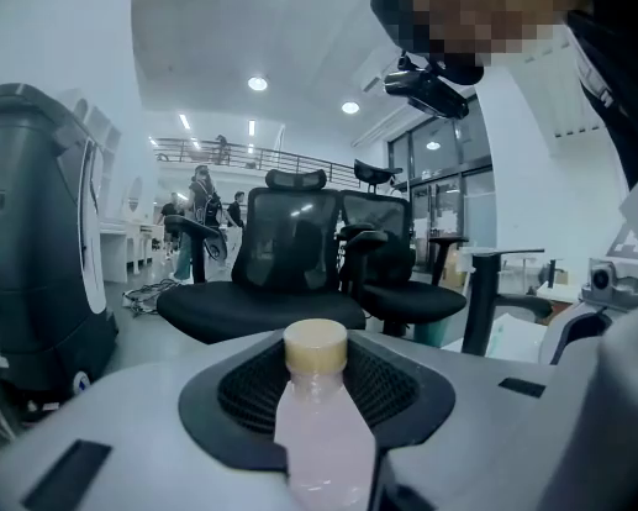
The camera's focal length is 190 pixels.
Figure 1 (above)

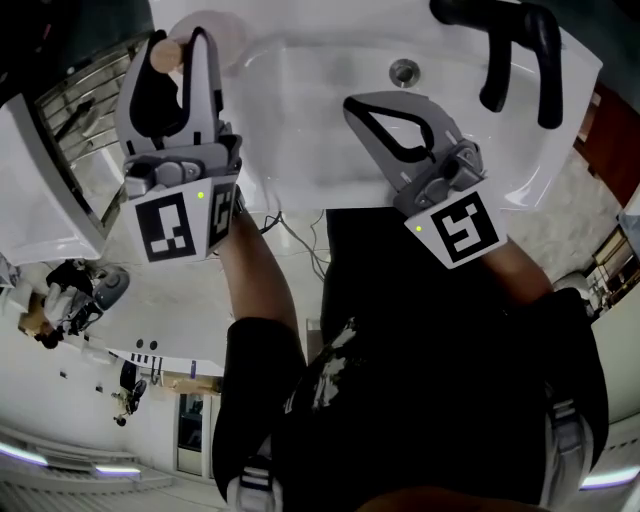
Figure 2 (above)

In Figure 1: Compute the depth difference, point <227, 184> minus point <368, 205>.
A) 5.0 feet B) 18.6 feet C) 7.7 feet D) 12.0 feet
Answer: D)
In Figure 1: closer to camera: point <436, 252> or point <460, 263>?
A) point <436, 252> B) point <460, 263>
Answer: B)
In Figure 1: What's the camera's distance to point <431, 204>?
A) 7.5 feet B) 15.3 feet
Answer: B)
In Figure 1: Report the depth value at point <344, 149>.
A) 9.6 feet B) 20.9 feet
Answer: B)
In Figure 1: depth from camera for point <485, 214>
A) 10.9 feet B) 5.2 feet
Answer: A)
